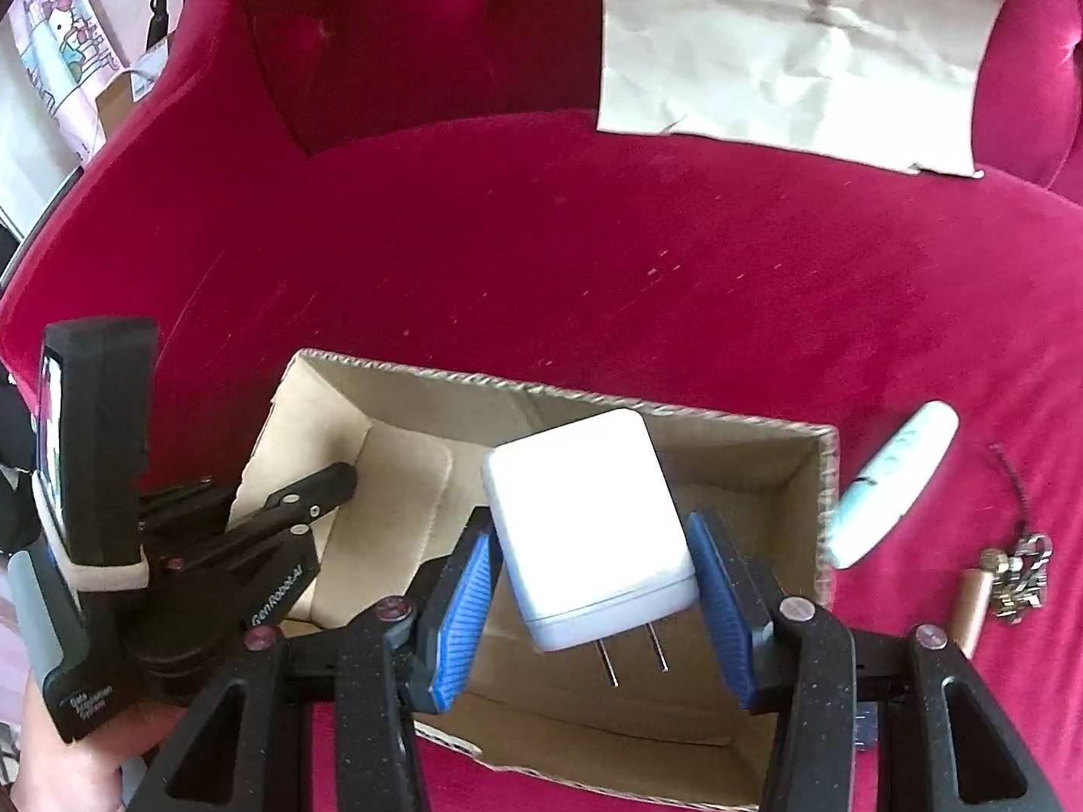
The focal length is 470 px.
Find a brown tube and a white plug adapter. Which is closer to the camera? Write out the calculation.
Brown tube: at (964, 627), depth ≈ 13.9 cm
White plug adapter: at (581, 502), depth ≈ 10.4 cm
Comparison: 10.4 < 13.9
Answer: white plug adapter
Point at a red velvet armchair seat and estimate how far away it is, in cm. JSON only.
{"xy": [364, 157], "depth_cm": 36.4}
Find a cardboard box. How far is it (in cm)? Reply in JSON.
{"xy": [666, 738], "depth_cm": 14.9}
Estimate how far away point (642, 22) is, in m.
0.268
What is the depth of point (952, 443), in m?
0.186
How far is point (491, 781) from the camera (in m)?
0.149
